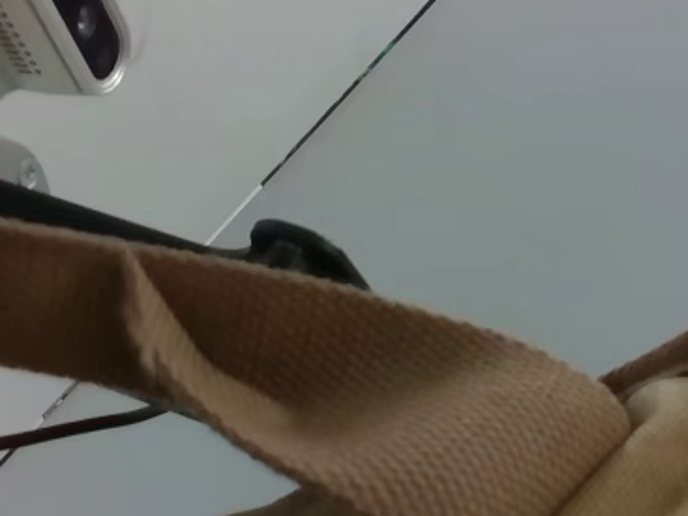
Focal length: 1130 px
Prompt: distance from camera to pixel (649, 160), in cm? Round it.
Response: That's 81 cm.

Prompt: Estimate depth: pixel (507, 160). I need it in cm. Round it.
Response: About 87 cm from the camera.

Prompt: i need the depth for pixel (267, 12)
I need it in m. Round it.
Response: That's 0.91 m.

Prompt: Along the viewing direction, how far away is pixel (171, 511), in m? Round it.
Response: Approximately 0.78 m.

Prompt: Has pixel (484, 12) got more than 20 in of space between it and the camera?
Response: Yep

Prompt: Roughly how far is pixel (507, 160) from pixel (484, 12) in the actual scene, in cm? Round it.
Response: Straight line: 18 cm.

